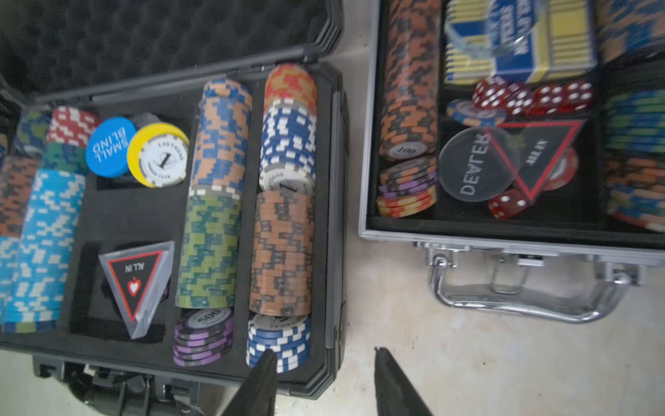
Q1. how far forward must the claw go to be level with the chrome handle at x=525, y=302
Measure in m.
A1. About 0.055 m, forward only.

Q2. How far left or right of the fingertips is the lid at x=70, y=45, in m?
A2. Best guess: 0.241 m to the left.

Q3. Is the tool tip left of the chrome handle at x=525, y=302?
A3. yes

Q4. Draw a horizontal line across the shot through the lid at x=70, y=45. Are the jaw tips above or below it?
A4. The jaw tips appear below the lid at x=70, y=45 in the shot.

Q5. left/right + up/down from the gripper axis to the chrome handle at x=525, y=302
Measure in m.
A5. It's 0.132 m to the right and 0.032 m down in the gripper's frame.

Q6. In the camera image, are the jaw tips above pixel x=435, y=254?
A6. No.

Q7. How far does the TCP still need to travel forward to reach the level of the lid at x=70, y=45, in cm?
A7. Around 19.3 cm to go.

